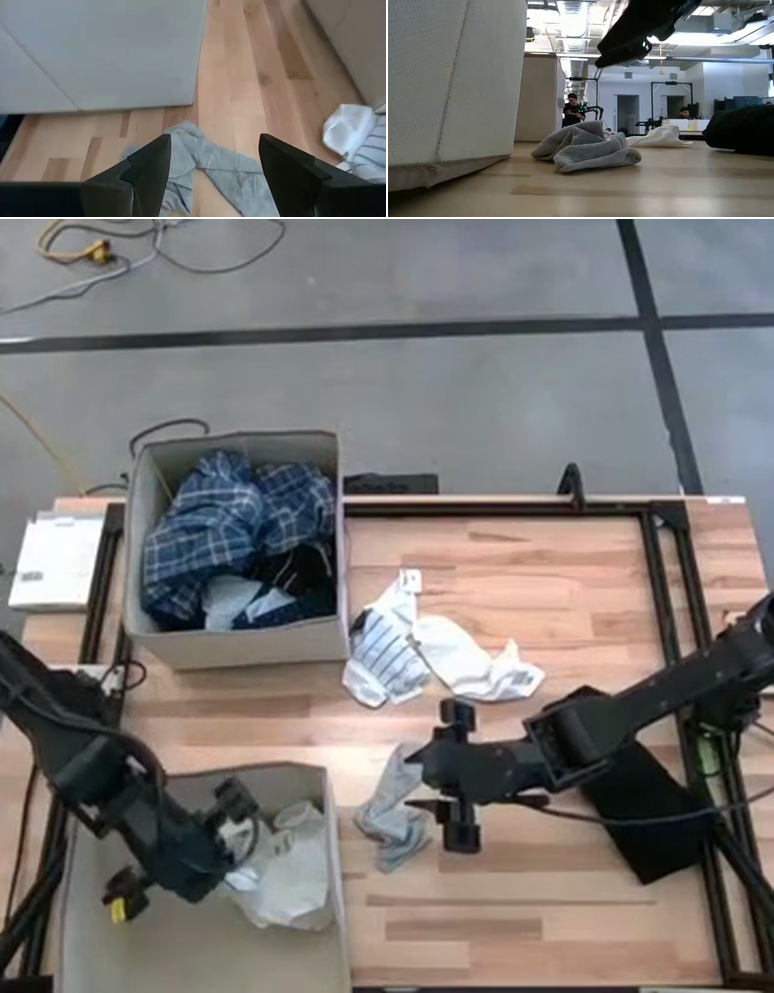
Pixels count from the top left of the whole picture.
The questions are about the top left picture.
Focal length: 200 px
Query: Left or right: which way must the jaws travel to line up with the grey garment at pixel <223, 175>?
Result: Looks like right.
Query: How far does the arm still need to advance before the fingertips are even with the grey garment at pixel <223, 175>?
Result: Something like 8.2 centimeters.
